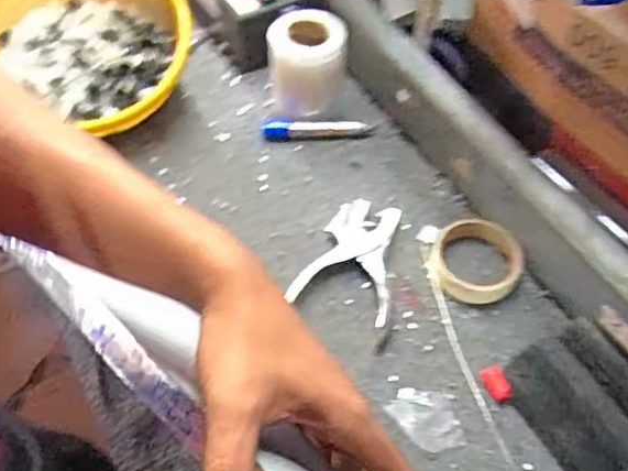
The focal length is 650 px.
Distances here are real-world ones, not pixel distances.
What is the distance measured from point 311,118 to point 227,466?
512 mm

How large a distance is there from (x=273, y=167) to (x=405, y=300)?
223 millimetres

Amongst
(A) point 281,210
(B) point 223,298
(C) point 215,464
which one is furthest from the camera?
(A) point 281,210

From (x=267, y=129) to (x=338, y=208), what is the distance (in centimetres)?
13.4

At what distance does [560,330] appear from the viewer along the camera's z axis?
0.556 meters

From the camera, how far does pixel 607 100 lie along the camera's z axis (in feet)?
1.907

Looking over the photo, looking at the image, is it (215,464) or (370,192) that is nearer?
(215,464)

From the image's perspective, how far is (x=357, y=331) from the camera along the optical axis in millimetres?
593

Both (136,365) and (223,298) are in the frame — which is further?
(136,365)

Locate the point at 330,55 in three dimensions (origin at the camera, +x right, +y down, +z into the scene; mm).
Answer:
(18, -189, 688)

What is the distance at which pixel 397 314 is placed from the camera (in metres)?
0.599

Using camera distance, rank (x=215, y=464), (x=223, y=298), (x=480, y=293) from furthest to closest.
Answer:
1. (x=480, y=293)
2. (x=223, y=298)
3. (x=215, y=464)

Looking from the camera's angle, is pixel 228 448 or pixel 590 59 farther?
pixel 590 59

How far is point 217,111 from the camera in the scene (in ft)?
2.540

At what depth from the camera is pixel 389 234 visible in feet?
2.125

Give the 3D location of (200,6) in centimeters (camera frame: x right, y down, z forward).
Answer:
(-14.3, -29.0, 84.3)

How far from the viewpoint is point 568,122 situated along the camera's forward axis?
65.8cm

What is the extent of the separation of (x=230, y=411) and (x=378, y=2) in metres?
0.602

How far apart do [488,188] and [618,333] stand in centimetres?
17.9

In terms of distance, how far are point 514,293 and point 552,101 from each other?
0.207 meters

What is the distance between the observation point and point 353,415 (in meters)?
0.329

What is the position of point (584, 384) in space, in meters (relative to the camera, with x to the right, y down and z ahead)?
(0.225, 0.124, 0.523)

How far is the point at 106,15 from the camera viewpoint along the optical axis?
0.781 m
